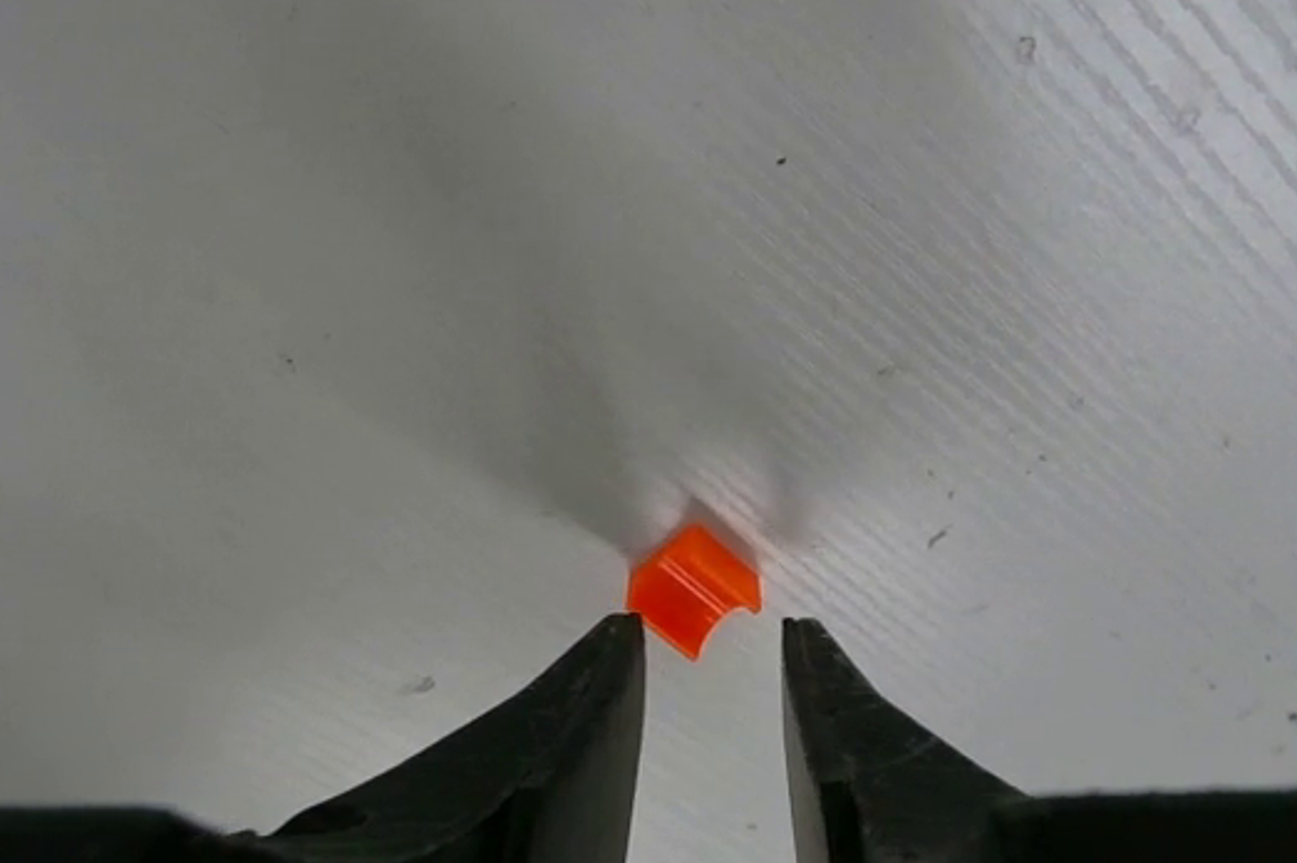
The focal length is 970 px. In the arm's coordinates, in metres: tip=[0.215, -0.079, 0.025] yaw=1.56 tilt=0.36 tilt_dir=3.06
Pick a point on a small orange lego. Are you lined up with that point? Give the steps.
Small orange lego: pixel (695, 579)
Going straight down, the gripper lands at: (705, 596)
Offset right in the image: about -0.002 m
Offset up in the image: about 0.003 m
Image right, in the arm's axes = (cos(yaw), sin(yaw)) = (cos(1.56), sin(1.56)) = (0.011, 1.000)
Image up, in the arm's axes = (-sin(yaw), cos(yaw)) = (-1.000, 0.011)
Move = offset right * image right + offset up * image up = -0.002 * (0.011, 1.000) + 0.003 * (-1.000, 0.011) = (-0.003, -0.002) m
New position = tip + move = (0.215, -0.079) + (-0.003, -0.002) = (0.212, -0.081) m
Distance to move = sqrt((-0.003)^2 + (-0.002)^2) = 0.004 m
Lined up (within 0.02 m)? 0.004 < 0.02, so yes
